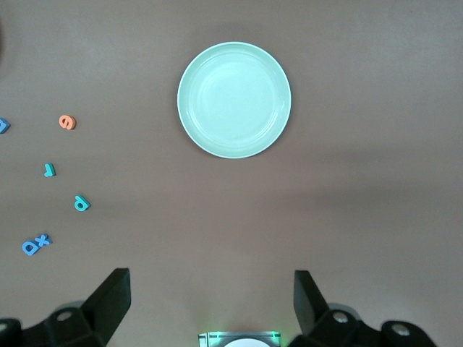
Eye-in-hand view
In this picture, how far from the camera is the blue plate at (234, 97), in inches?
That's 19.9 inches.
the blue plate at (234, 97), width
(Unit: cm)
Something like 19.7 centimetres.
